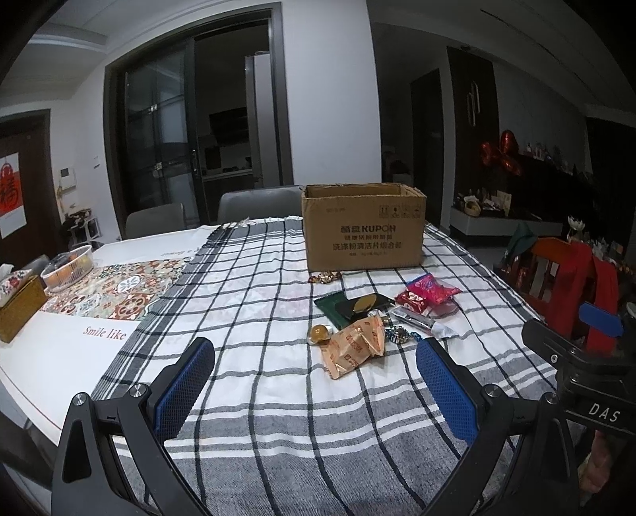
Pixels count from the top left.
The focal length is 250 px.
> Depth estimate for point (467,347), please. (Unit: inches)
10.6 in
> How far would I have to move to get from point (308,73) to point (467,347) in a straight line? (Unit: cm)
166.2 cm
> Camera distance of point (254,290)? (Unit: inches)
17.3 in
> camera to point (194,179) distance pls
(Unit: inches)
61.9 in
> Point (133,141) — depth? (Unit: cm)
138.6 cm
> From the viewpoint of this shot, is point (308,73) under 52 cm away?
no
